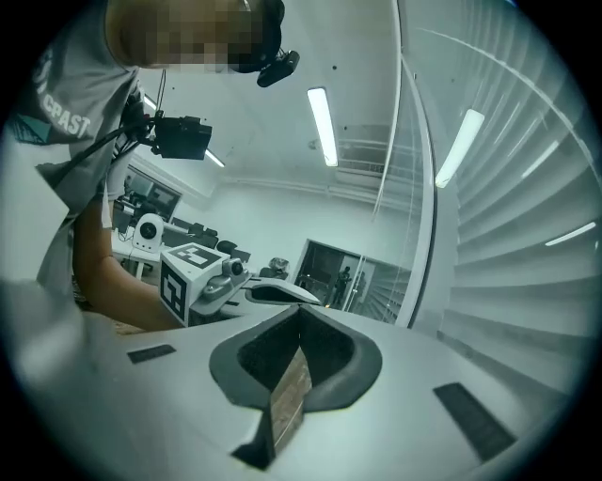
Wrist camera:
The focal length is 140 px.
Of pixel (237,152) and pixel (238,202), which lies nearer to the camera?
pixel (237,152)
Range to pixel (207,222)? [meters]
4.22 meters
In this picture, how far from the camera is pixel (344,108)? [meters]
1.71 meters
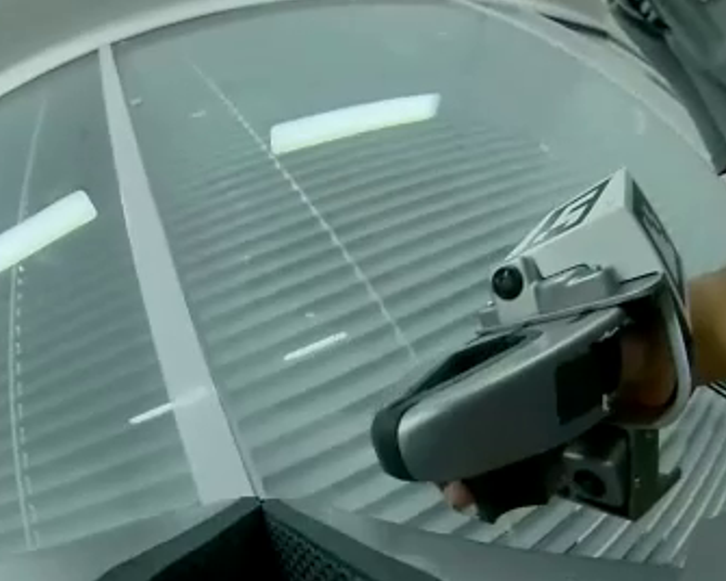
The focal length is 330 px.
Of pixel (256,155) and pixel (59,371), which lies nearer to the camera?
pixel (59,371)
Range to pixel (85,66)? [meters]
0.60 meters
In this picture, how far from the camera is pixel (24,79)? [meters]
0.56 meters
